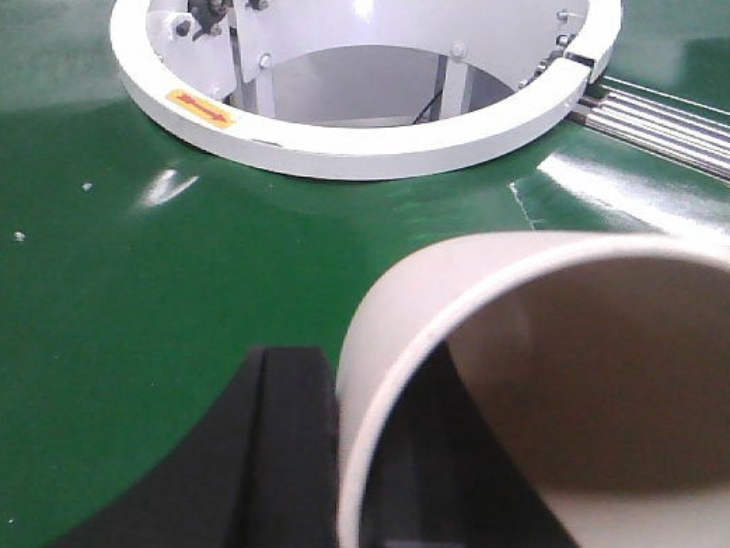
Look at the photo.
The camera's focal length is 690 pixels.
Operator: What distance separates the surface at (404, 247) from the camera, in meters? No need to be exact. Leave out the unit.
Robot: 0.59
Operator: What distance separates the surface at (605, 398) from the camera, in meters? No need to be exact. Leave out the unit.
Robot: 0.16
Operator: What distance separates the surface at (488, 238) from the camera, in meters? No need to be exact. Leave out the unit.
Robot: 0.13
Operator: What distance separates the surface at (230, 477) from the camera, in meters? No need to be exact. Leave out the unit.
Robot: 0.08
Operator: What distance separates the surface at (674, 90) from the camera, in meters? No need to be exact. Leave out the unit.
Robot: 0.76
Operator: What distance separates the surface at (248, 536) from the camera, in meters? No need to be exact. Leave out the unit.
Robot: 0.08
